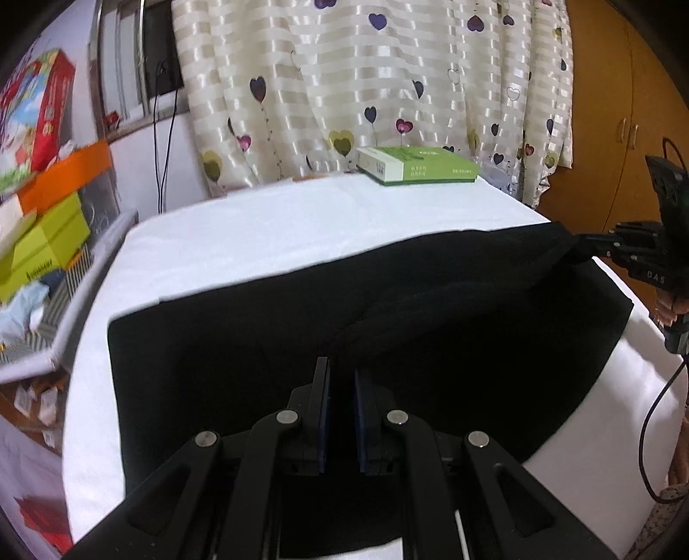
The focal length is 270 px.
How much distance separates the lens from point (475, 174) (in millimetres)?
475

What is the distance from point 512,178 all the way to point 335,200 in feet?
2.694

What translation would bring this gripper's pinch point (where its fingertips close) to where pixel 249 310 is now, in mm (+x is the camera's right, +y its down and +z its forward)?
(-70, -24, 66)

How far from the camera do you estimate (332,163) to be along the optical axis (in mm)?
617

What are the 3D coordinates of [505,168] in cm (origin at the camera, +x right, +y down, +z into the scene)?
(60.3, -46.9, 74.0)

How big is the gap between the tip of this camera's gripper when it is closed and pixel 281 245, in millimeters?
211

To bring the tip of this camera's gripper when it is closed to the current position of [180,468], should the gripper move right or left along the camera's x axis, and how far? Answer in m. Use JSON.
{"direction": "left", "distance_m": 0.043}

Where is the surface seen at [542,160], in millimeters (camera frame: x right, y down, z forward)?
(736, -497, 654)

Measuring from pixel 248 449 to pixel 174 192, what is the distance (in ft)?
2.243

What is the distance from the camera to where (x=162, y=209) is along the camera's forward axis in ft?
1.768

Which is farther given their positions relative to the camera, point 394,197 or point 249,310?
point 394,197

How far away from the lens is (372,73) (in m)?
0.454

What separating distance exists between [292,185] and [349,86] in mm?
308

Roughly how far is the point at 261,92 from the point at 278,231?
14.11 inches

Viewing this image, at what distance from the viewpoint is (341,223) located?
1.116 feet

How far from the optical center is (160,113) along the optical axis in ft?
1.286

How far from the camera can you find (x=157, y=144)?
17.13 inches

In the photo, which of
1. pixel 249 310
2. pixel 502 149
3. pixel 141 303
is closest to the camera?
pixel 249 310

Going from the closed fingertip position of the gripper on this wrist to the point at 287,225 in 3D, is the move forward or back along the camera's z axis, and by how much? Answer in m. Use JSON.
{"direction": "forward", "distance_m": 0.211}

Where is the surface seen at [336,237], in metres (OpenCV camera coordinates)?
(-0.004, -0.072, 0.315)

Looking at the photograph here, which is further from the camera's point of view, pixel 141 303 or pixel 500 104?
pixel 500 104

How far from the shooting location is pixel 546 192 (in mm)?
775

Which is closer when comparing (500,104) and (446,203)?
(446,203)

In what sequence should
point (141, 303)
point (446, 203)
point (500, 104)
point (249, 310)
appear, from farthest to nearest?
1. point (500, 104)
2. point (446, 203)
3. point (141, 303)
4. point (249, 310)

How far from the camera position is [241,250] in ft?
0.986

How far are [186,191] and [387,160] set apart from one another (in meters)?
0.487

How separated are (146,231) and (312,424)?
457 mm
